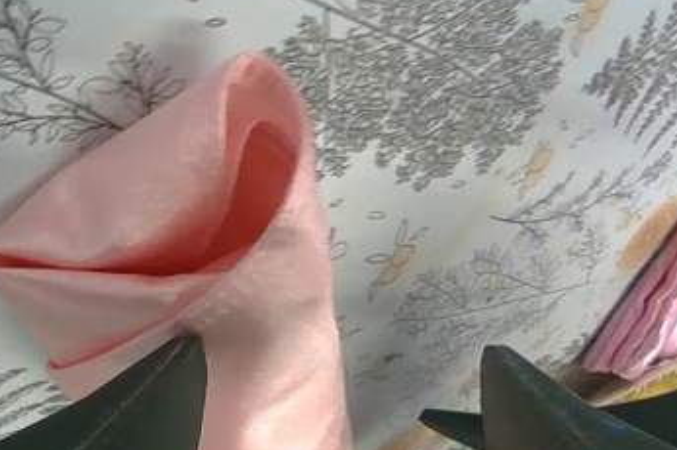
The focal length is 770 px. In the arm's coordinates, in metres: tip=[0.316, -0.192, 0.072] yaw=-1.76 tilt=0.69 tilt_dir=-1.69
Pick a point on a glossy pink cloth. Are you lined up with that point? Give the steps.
Glossy pink cloth: at (180, 227)
Spot straight below the gripper: (295, 313)
Gap right in the image ≈ -0.013 m
Gap up in the image ≈ 0.022 m
Image right, in the arm's axes = (cos(yaw), sin(yaw)) = (cos(-1.76), sin(-1.76)) = (-0.188, -0.982)
Image up, in the arm's axes = (-sin(yaw), cos(yaw)) = (0.982, -0.188)
Move = gap right × image right + gap up × image up = -0.013 × (-0.188, -0.982) + 0.022 × (0.982, -0.188) = (0.024, 0.009) m
Goal = tip + move = (0.316, -0.192) + (0.024, 0.009) = (0.340, -0.183) m
Distance to move = √(0.024² + 0.009²) = 0.026 m
Lined up (within 0.02 m)? 0.026 ≥ 0.02, so no
